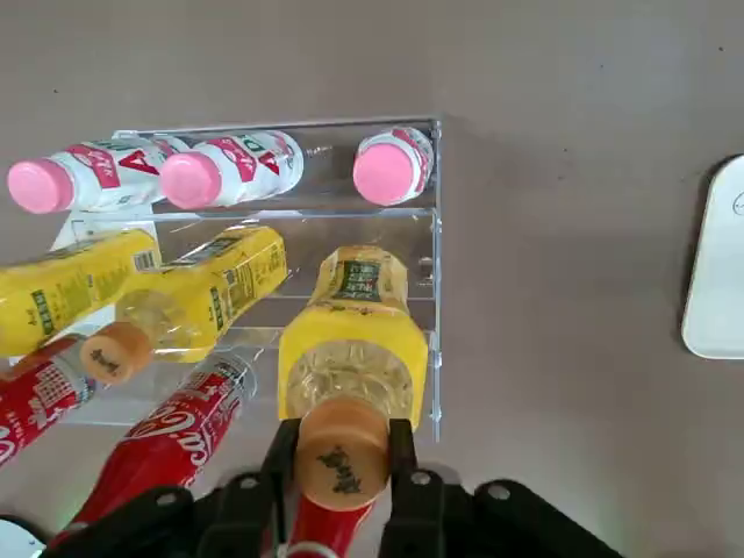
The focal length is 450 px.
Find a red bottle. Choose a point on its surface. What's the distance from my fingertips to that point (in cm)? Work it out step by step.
Where the fingertips would meet: pixel (348, 438), depth: about 15.6 cm
Red bottle: pixel (44, 386), depth: about 28.7 cm
Forward = object depth - fingertip depth = 28.7 - 15.6 = 13.1 cm
Right of the fingertips: about -20.3 cm
Down from the fingertips: about 1.3 cm
Total distance = sqrt(forward^2 + right^2 + down^2) = sqrt(13.1^2 + (-20.3)^2 + 1.3^2) = 24.2 cm
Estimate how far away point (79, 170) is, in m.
0.35
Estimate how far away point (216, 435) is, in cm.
30.3
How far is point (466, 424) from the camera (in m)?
0.58
